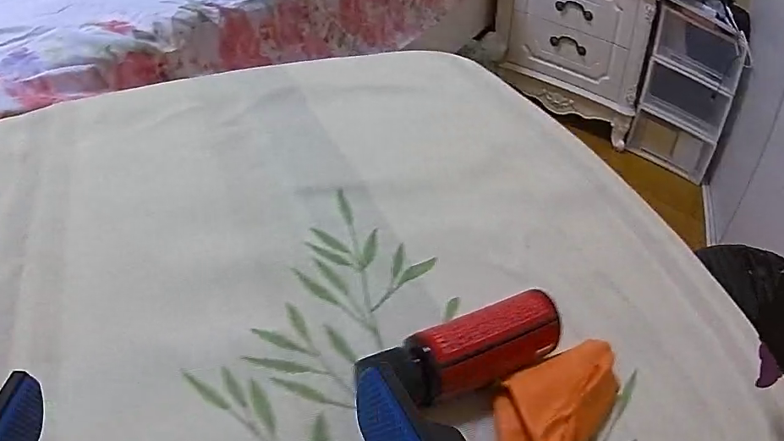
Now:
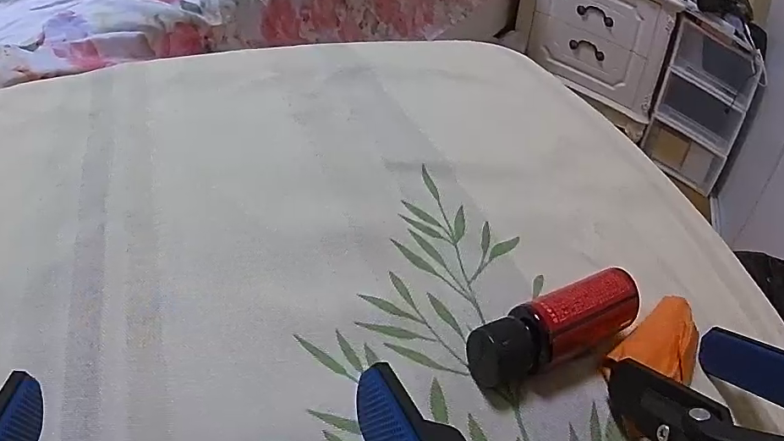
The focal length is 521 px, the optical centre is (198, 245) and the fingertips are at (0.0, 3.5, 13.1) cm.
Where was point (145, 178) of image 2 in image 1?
[61, 219]
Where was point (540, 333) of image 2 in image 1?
[430, 365]
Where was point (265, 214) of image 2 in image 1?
[166, 250]
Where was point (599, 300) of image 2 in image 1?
[504, 327]
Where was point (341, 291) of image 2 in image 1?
[231, 325]
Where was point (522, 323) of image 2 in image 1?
[411, 355]
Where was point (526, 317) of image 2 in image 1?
[416, 349]
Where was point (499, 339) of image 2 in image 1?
[388, 371]
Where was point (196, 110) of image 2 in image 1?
[117, 147]
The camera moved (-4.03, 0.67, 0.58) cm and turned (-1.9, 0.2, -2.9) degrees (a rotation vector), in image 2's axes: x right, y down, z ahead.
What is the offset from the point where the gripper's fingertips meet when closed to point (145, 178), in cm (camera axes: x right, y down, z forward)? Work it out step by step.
In image 1: (61, 219)
Lens distortion: small
Corrected for the turn = (61, 219) rotated by (1.9, -0.2, 2.9) degrees = (61, 195)
Shift in x = 61 - 145 = -84 px
Pixels from centre = 61 - 198 = -137 px
Depth = (focal length * move right - pixels from centre * move ahead) / shift = (521 * (-4.03) - (-137) * 0.58) / (-84) = (-2099.63 - (-79.46)) / (-84) = -2020.17 / (-84) = 24.0 cm
Right of the camera = (x - centre x) * depth / focal length = (145 - 198) * 24.0 / 521 = -2.4 cm
Down from the camera = (y - centre y) * depth / focal length = (178 - 245) * 24.0 / 521 = -3.1 cm
Offset = (right, down, depth) - fingertips = (-2.4, -3.1, 24.0) - (0.0, 3.5, 13.1) = (-2.4, -6.6, 10.9) cm
Would the fingertips close on that exact spot? no
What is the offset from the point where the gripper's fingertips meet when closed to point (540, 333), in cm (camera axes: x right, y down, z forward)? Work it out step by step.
In image 1: (430, 365)
Lens distortion: too large to triangulate
Depth by eye ≈ 13.1 cm
Right of the camera ≈ 10.4 cm
Down from the camera ≈ 2.7 cm
Offset = (right, down, depth) - fingertips = (10.4, 2.7, 13.1) - (0.0, 3.5, 13.1) = (10.4, -0.8, 0.0) cm
Would the fingertips close on that exact spot? no
